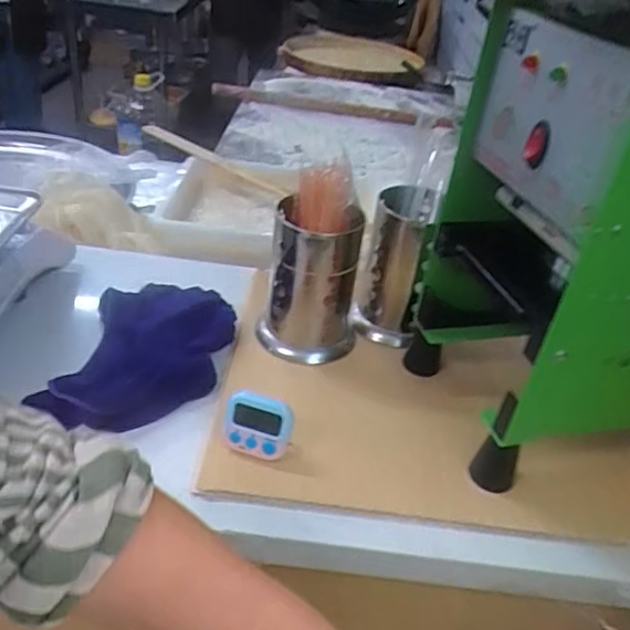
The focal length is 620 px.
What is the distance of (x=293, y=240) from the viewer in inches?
26.86

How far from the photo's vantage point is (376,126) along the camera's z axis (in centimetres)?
203.5

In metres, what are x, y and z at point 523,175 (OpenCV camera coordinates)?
(0.178, -0.119, 0.532)

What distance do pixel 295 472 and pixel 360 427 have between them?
0.10m

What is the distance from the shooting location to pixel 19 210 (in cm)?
69.5

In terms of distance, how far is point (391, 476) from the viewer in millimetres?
607

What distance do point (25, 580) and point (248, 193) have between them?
1039 mm

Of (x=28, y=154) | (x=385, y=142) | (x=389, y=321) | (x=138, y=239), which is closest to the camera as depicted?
(x=389, y=321)

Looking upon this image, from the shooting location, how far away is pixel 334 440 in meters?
0.63

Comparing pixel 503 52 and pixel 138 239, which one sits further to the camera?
pixel 138 239

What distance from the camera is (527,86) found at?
0.52 metres

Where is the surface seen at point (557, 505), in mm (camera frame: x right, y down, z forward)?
(245, 193, 629)

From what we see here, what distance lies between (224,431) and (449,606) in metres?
0.29

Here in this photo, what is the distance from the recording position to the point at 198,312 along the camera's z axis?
2.390 ft

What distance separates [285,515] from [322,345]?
0.24 m

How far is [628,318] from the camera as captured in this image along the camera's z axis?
517 mm

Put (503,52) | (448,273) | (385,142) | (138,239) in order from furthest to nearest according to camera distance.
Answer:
(385,142)
(138,239)
(448,273)
(503,52)

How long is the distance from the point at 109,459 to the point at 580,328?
37.5cm

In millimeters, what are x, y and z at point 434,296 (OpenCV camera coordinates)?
(140, -21, 726)

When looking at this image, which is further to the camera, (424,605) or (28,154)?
(28,154)

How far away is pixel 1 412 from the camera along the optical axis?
1.034ft

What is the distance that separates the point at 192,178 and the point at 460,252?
757 mm

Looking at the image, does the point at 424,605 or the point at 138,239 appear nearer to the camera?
the point at 424,605
